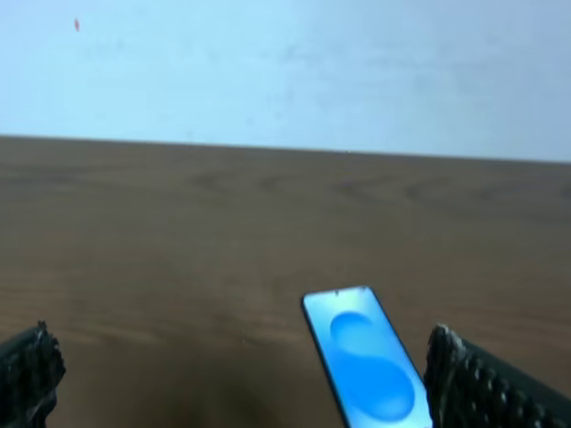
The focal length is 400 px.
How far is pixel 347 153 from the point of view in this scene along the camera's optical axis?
638 millimetres

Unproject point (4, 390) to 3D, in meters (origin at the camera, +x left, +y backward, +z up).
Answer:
(0.056, -0.074, -0.035)

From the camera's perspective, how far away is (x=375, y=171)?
60.4cm

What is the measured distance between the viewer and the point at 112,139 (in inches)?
23.29

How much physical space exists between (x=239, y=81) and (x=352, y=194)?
221 millimetres

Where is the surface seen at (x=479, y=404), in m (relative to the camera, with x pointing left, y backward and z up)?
(-0.039, -0.084, -0.038)

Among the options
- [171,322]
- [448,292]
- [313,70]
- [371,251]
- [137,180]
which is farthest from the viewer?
[313,70]

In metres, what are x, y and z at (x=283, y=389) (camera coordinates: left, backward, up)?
(0.002, -0.324, -0.142)

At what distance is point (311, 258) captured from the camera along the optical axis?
1.455 ft

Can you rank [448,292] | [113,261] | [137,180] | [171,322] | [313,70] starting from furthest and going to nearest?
[313,70] > [137,180] > [448,292] > [113,261] > [171,322]

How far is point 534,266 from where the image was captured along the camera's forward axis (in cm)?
48.0

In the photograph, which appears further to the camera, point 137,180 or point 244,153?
point 244,153

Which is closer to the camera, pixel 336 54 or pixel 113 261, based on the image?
pixel 113 261

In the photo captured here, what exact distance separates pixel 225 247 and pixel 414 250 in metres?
0.216

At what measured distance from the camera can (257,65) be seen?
1.783ft

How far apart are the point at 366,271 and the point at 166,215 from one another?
0.783 feet

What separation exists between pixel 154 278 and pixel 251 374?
5.53 inches

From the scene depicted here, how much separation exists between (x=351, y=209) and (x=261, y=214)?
117 mm

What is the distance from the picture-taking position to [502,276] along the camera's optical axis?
460mm

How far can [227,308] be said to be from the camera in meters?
0.378

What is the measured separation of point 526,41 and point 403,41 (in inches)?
6.53

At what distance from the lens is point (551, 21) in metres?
0.548

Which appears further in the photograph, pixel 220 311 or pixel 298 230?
pixel 298 230
